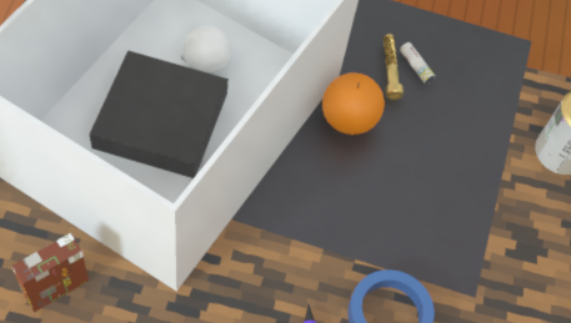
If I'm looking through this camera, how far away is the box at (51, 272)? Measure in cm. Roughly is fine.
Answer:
Roughly 105 centimetres.
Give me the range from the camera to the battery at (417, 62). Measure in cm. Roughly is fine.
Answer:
Maybe 133 centimetres.
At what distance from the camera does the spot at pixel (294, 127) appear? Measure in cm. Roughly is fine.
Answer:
I'd say 124 centimetres.
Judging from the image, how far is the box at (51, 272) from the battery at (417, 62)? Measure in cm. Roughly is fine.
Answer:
It's about 60 centimetres.
